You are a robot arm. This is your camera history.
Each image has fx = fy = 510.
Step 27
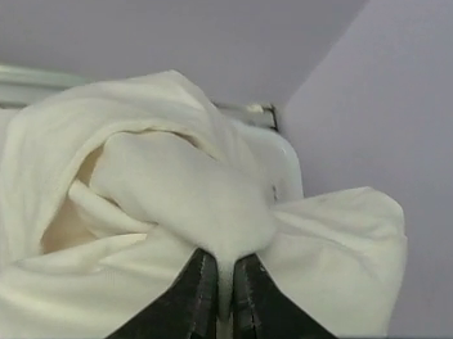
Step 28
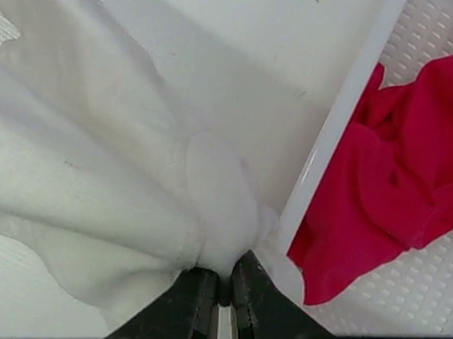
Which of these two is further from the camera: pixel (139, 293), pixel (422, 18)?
pixel (422, 18)
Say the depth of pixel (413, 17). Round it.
42 cm
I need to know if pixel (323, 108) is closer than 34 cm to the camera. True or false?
false
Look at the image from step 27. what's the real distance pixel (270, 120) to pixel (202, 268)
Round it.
57 cm
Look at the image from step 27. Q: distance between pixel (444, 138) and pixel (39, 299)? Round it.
39 cm
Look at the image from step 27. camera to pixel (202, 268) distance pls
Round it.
12 cm
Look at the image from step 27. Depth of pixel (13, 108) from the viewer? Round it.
55 cm
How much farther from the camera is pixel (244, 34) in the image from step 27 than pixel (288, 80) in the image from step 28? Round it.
14 cm
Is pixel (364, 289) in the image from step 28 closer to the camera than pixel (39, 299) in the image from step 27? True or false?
false
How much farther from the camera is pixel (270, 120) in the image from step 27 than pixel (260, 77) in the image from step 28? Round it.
27 cm
